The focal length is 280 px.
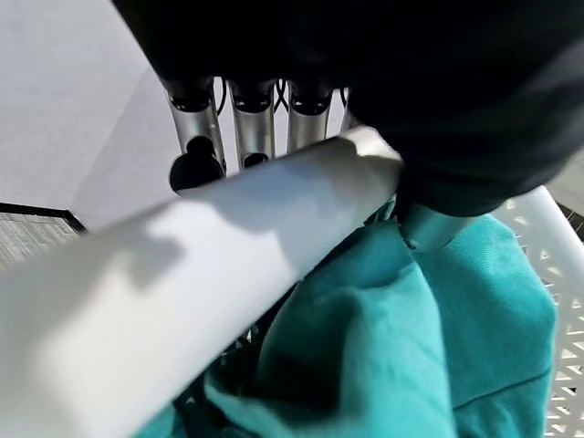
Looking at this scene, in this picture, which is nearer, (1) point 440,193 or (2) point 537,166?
(2) point 537,166

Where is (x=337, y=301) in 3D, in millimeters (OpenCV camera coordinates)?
(11, 18, 78)

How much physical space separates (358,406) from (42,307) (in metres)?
0.091

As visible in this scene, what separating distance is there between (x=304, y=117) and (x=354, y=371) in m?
0.086

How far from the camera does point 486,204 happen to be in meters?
0.083

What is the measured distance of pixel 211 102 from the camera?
0.332 ft

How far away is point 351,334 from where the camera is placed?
71 millimetres

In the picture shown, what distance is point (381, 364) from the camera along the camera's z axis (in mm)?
67

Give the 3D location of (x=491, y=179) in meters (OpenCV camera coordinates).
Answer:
(0.046, -0.013, 0.069)

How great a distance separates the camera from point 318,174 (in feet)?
0.266

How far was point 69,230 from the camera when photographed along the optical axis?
1.258 metres

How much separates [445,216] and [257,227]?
63mm

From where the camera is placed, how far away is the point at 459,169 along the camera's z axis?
6.8 centimetres

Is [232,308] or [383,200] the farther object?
[383,200]

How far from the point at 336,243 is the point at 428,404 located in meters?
0.046

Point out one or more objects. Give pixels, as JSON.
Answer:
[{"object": "teal cloth", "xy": [411, 347]}]

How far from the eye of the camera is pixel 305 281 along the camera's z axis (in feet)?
0.278
